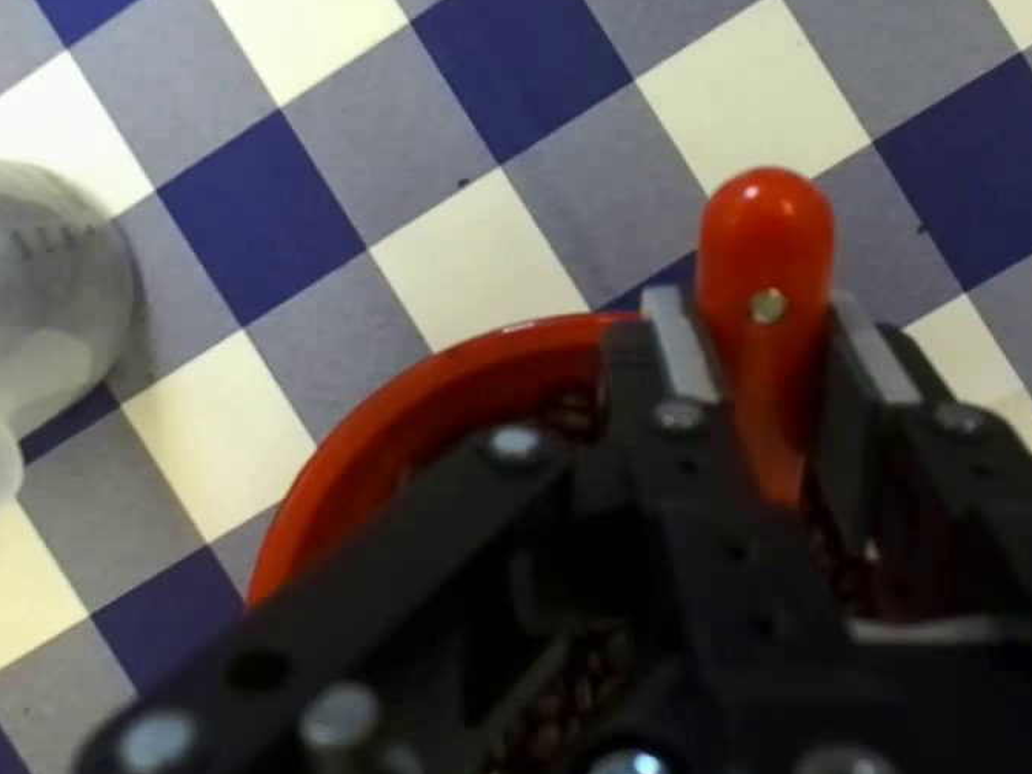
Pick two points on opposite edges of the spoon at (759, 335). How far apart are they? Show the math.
Physical size ≈ 1.6 cm
Edge pixels: (707, 331), (825, 341)
Size in pixels = √((825 − 707)² + (341 − 331)²) = 118 px
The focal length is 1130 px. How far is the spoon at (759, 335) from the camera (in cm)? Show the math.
Depth = focal length × physical size / size in pixels = 1130 × 1.6 / 118 = 15.3 cm
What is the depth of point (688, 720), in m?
0.086
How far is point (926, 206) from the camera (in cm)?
27.5
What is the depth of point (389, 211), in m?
0.290
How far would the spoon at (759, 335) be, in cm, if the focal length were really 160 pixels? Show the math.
Depth = focal length × physical size / size in pixels = 160 × 1.6 / 118 = 2.2 cm
